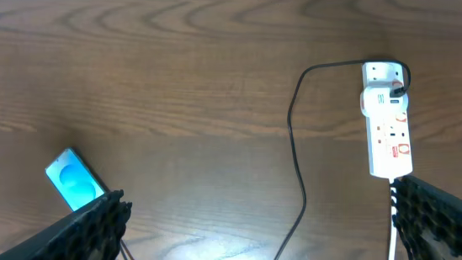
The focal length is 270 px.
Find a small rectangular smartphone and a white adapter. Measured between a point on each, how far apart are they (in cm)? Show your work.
Small rectangular smartphone: pixel (73, 180), depth ≈ 51.9 cm
White adapter: pixel (384, 108), depth ≈ 43.8 cm
Offset in the image plane ≈ 57.1 cm
Depth offset = 51.9 - 43.8 = 8.1 cm
Straight-line distance = sqrt(offset in the image plane^2 + depth offset^2) = sqrt(57.1^2 + 8.1^2) = 57.7 cm
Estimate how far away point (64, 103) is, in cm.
56.3
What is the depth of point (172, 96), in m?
0.541
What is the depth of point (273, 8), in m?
0.558
